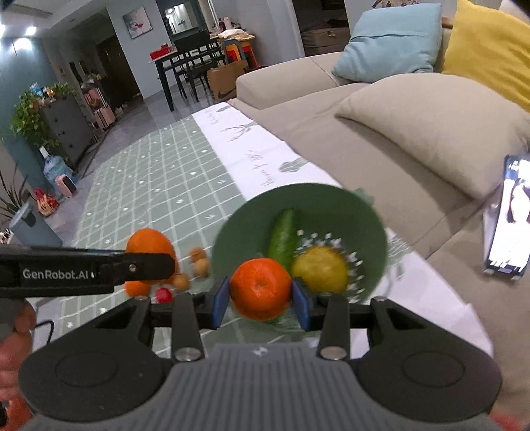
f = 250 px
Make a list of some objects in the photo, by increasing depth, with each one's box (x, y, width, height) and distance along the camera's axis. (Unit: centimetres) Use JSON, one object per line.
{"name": "yellow round fruit", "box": [292, 246, 56, 47], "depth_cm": 25.2}
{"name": "green cucumber", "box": [267, 209, 33, 63], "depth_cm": 29.9}
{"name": "green bowl", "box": [212, 183, 176, 119], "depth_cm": 31.8}
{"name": "small red fruit", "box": [155, 287, 18, 16], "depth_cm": 32.5}
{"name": "small brown ball", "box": [171, 273, 19, 18], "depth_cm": 33.6}
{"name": "small brown ball", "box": [193, 258, 17, 19], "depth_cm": 34.7}
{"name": "small brown ball", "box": [188, 247, 19, 16], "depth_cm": 36.6}
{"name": "beige sofa", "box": [232, 53, 298, 370], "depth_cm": 76.0}
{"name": "cardboard box", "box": [207, 60, 41, 41], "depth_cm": 223.3}

